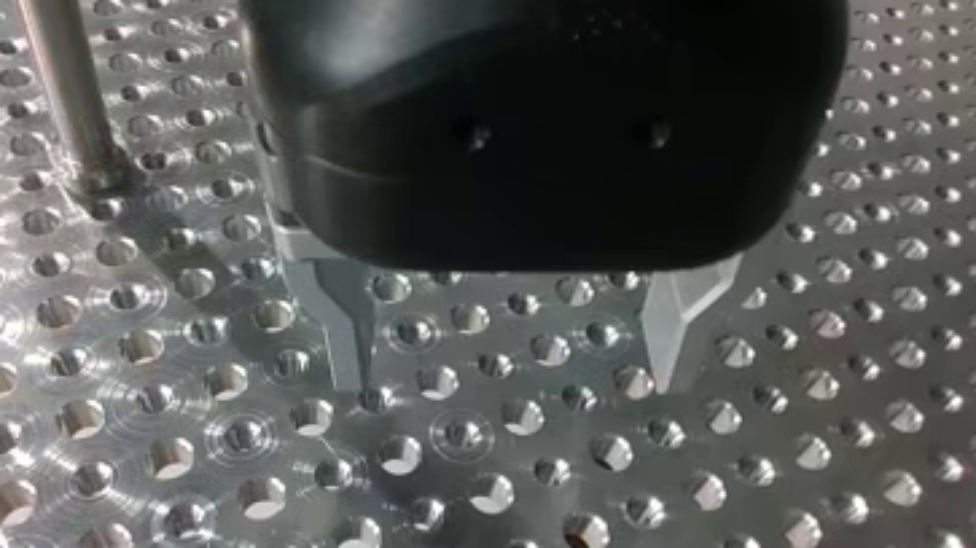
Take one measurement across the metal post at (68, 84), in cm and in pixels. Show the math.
Real size ≈ 1.1 cm
Endpoints: (47, 91), (96, 77)
Size in pixels = √((96 − 47)² + (91 − 77)²) = 51 px
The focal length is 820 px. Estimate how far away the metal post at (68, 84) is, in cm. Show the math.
Depth = focal length × real size ÷ size in pixels = 820 × 1.1 ÷ 51 = 17.7 cm
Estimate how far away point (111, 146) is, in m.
0.197
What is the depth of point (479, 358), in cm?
18.4
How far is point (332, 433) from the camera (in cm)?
16.8
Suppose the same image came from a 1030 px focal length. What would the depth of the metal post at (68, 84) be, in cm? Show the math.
Depth = focal length × real size ÷ size in pixels = 1030 × 1.1 ÷ 51 = 22.2 cm
